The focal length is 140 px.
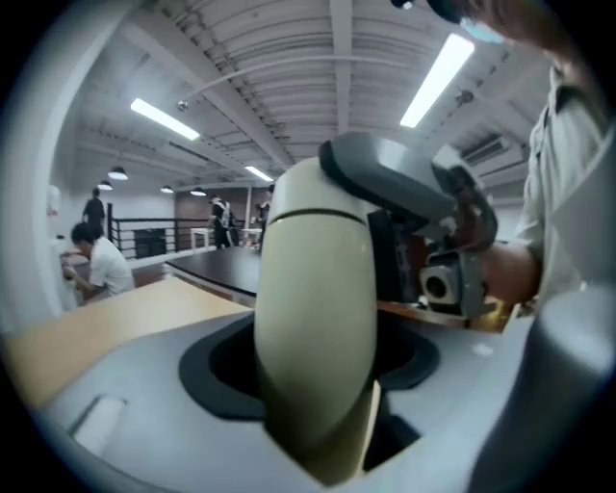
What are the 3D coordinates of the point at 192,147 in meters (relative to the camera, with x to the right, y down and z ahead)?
(-2.663, -2.171, 2.432)

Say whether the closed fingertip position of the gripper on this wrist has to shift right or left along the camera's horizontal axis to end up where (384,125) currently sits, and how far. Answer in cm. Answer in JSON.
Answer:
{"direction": "right", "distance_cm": 122.8}

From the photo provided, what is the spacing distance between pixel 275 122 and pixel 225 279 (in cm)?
276.8

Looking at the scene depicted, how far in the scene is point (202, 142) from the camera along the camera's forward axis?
2546mm

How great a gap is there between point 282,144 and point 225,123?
1.310 meters

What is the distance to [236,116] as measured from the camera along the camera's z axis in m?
1.503

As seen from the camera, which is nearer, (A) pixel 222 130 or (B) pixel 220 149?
(A) pixel 222 130

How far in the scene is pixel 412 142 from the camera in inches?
82.86

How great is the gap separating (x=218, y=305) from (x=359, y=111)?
2707mm

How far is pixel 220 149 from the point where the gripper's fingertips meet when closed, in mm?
4448

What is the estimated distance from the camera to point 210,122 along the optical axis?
6.333ft

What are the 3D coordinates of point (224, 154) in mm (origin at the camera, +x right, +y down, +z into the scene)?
(-2305, -2400, 3270)

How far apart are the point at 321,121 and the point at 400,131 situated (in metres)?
1.378

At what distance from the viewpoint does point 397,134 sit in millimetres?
1986

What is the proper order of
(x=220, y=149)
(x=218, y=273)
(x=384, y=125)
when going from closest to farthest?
1. (x=218, y=273)
2. (x=384, y=125)
3. (x=220, y=149)

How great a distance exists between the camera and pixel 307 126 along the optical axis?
7.350ft

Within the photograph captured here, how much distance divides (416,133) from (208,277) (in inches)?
132.32

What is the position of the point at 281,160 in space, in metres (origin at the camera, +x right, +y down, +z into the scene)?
(-0.658, -1.946, 3.131)

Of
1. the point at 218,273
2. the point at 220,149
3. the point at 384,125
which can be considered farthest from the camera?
the point at 220,149

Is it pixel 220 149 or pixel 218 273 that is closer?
pixel 218 273

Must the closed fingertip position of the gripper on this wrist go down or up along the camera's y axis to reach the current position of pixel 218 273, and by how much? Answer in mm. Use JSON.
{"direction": "down", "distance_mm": 129}

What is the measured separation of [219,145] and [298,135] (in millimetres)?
2016

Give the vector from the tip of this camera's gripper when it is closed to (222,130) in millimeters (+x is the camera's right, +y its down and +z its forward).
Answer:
(-1759, -2325, 2132)

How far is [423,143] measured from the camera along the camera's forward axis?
2033 millimetres

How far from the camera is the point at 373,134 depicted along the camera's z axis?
7.029ft

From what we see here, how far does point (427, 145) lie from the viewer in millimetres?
1946
